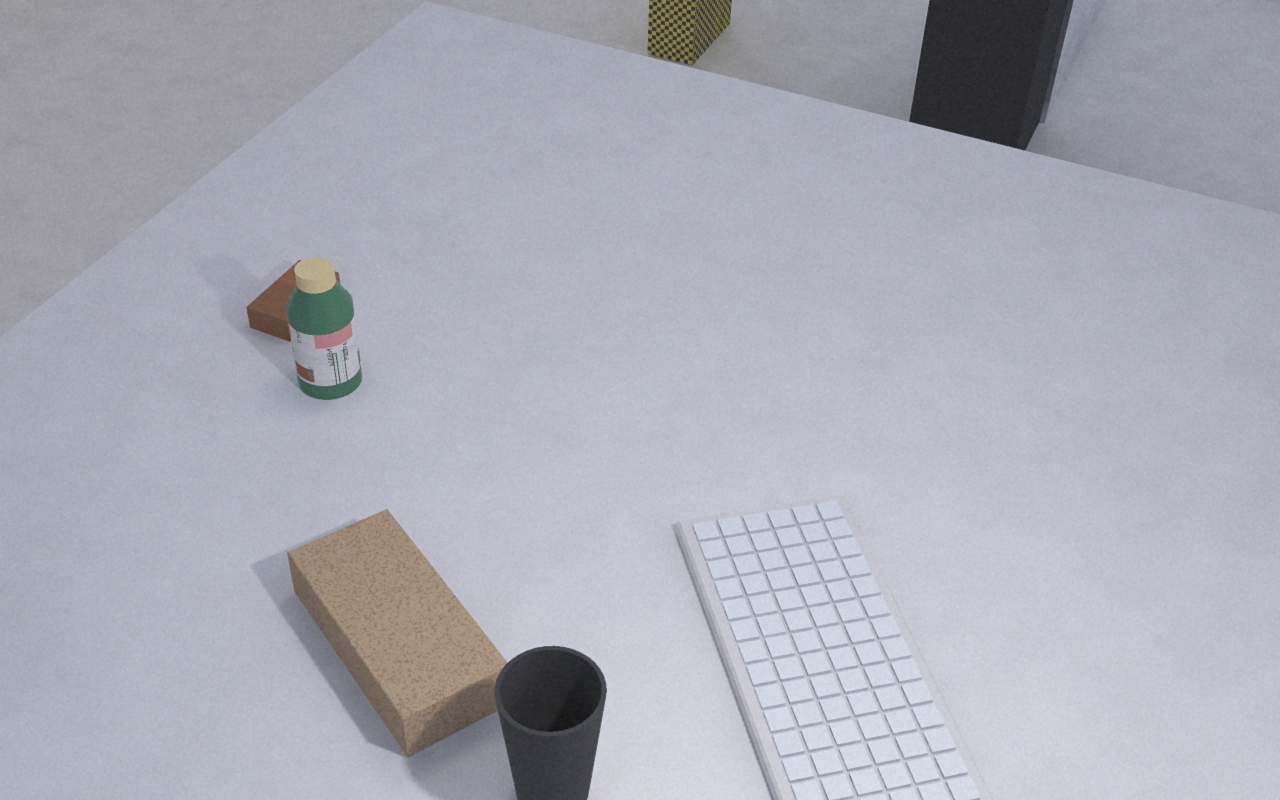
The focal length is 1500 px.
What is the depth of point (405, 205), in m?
1.416
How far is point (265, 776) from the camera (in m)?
0.938
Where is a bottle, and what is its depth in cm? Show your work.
Location: (323, 332)
Edge pixels: (290, 332), (355, 323)
Size in the image = sqrt((355 - 290)**2 + (332 - 323)**2) = 66 px
Actual size ~ 5.0 cm
Depth = focal length * actual size / size in the image = 1500 * 5.0 / 66 = 113.6 cm
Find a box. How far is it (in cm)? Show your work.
Location: (398, 630)
Edge pixels: (344, 664), (451, 591)
Size in the image = sqrt((451 - 344)**2 + (664 - 591)**2) = 130 px
Actual size ~ 8.4 cm
Depth = focal length * actual size / size in the image = 1500 * 8.4 / 130 = 96.9 cm
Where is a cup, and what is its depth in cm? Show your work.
Location: (551, 705)
Edge pixels: (500, 723), (601, 723)
Size in the image = 601 - 500 = 101 px
Actual size ~ 5.8 cm
Depth = focal length * actual size / size in the image = 1500 * 5.8 / 101 = 86.1 cm
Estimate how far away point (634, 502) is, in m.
1.128
